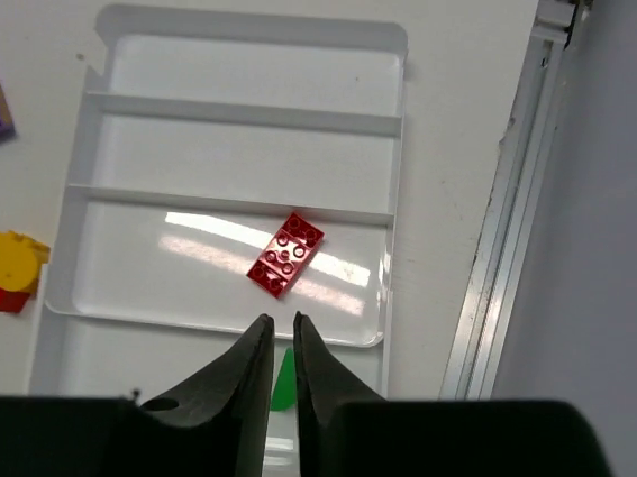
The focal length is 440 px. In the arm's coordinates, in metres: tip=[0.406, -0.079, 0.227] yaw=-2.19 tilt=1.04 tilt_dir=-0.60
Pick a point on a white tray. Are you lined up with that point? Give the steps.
White tray: pixel (224, 122)
Going straight down, the gripper lands at: (304, 335)
Error right in the image ≈ -0.072 m
Error up in the image ≈ 0.184 m
Image right, in the arm's axes = (cos(yaw), sin(yaw)) = (cos(-2.19), sin(-2.19)) = (-0.580, -0.814)
Image up, in the arm's axes = (-sin(yaw), cos(yaw)) = (0.814, -0.580)
Move = error right · image right + error up · image up = -0.072 · (-0.580, -0.814) + 0.184 · (0.814, -0.580) = (0.192, -0.048) m
New position = tip + move = (0.406, -0.079) + (0.192, -0.048) = (0.598, -0.127) m
Length of the move = √(0.192² + (-0.048)²) = 0.198 m
Lined up (within 0.02 m)? 0.198 ≥ 0.02, so no
